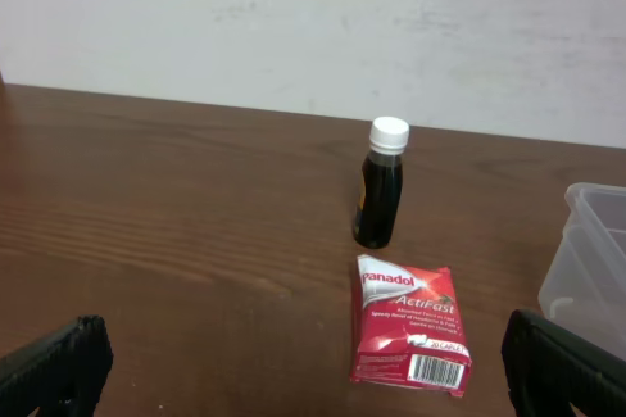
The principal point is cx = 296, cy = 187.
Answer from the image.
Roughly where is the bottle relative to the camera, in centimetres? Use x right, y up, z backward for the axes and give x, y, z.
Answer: (6.8, -0.5, -33.9)
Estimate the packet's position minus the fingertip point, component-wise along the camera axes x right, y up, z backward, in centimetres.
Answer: (7.0, -6.7, -15.4)
